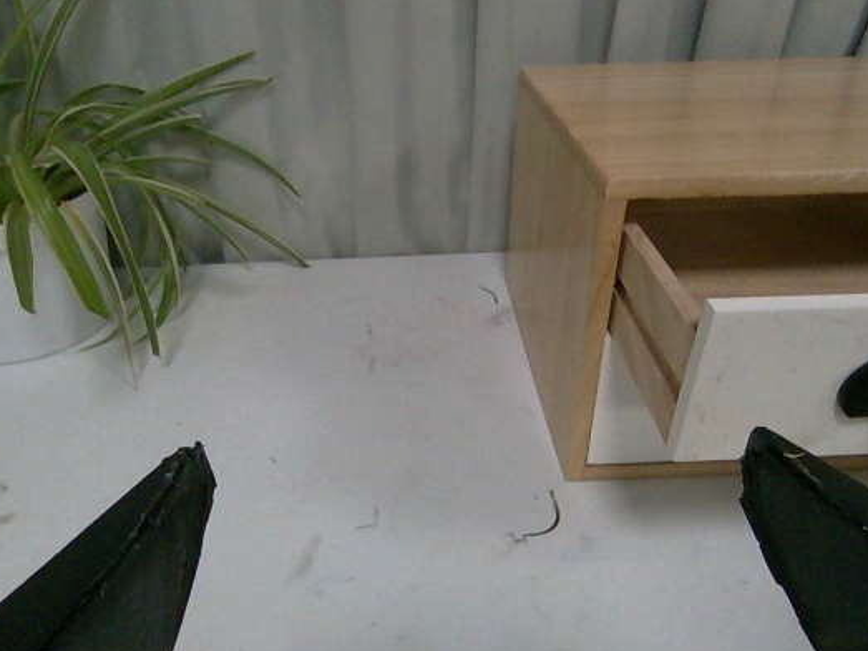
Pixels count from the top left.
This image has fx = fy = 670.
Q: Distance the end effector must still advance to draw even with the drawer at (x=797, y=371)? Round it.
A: 13 cm
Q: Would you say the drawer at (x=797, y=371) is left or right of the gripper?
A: right
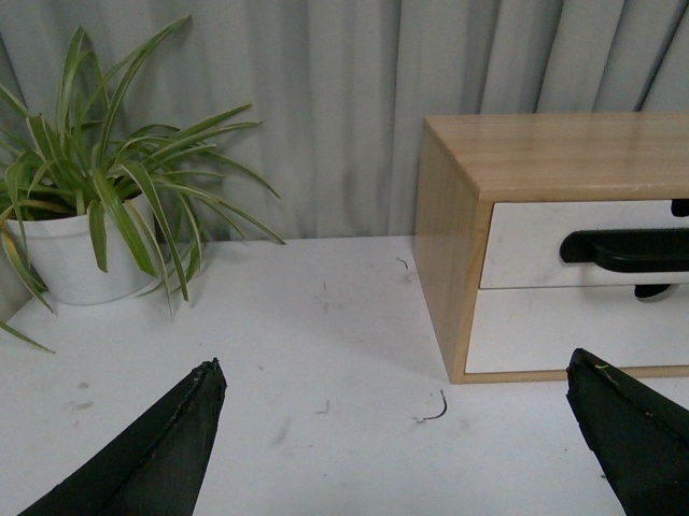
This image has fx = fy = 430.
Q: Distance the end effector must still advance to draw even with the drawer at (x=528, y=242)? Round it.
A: 22 cm
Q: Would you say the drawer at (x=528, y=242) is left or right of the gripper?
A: right
